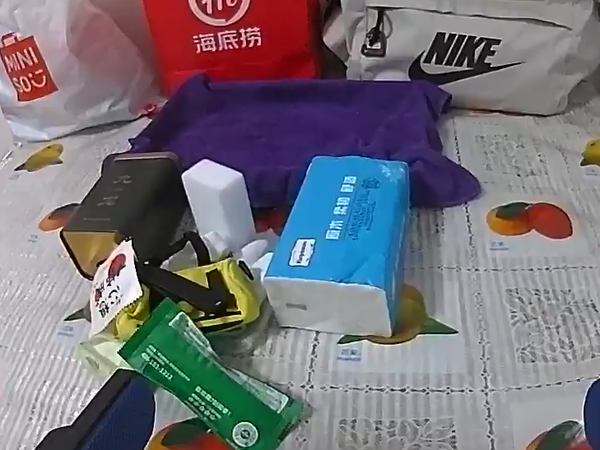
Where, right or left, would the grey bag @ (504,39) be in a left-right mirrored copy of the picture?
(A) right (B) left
(B)
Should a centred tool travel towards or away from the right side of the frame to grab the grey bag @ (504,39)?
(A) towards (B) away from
(A)
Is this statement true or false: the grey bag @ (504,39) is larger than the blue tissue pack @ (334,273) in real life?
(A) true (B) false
(A)
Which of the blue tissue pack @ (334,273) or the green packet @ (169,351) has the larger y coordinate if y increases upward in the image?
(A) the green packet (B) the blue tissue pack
(B)
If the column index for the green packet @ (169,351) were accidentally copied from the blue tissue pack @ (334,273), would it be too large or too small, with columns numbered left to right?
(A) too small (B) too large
(B)
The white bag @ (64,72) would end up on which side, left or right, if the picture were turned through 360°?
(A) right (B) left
(B)
